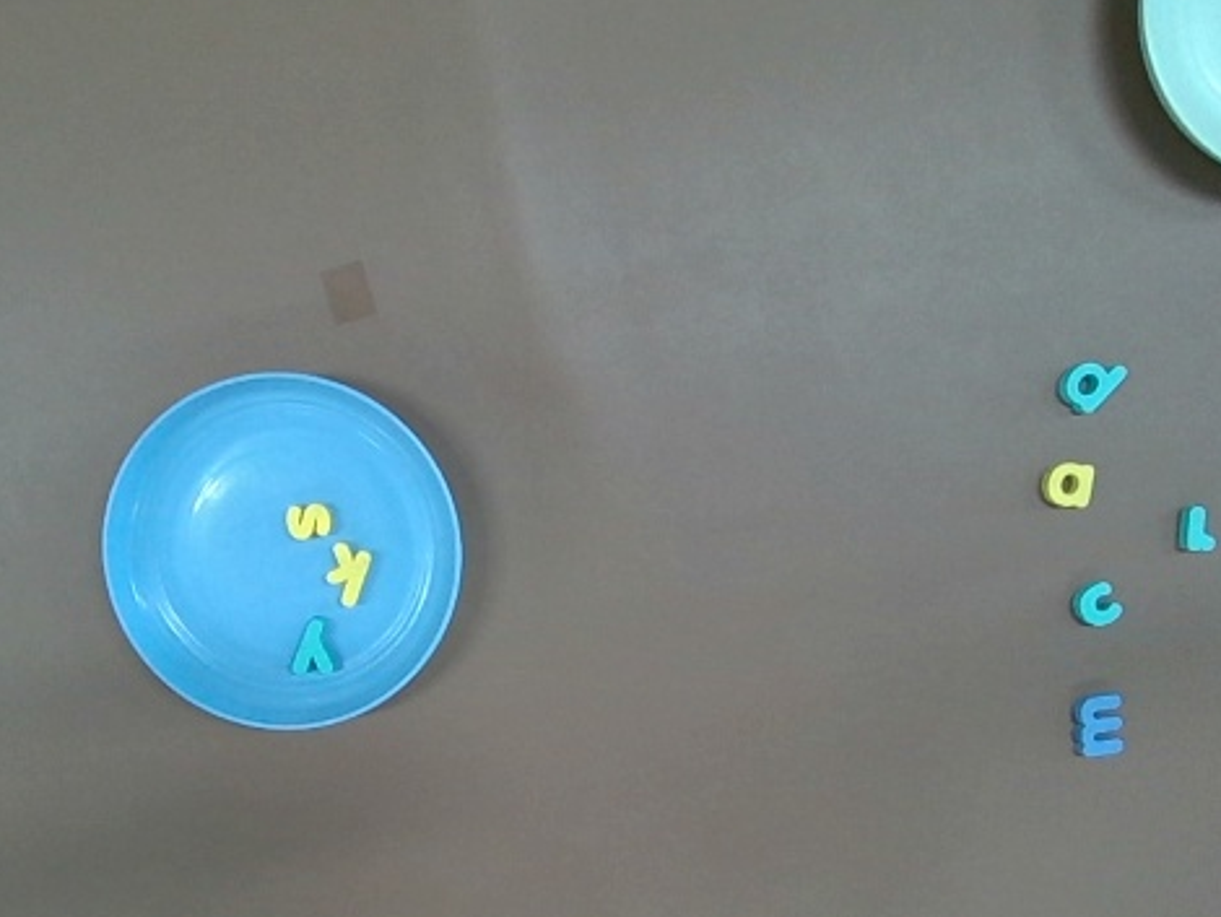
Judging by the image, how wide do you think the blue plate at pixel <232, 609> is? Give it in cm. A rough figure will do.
20
